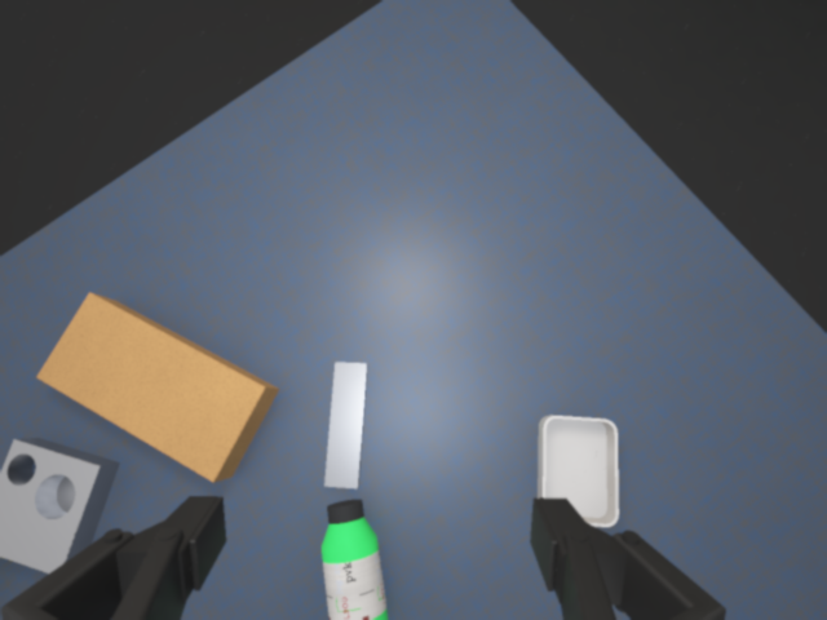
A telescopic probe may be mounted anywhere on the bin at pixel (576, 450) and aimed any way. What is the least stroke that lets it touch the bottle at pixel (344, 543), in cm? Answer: 13.8 centimetres.
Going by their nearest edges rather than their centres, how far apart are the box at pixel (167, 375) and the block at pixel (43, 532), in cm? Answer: 4.0 centimetres.
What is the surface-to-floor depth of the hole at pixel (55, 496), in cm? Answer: 2.3 centimetres.
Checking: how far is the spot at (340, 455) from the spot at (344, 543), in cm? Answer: 7.5 centimetres.
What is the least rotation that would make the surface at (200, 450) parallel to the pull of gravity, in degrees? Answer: 90°.
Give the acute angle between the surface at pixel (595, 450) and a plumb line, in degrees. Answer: 90°.
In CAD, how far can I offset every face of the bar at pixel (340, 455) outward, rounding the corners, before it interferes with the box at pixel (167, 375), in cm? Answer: 5.2 centimetres.
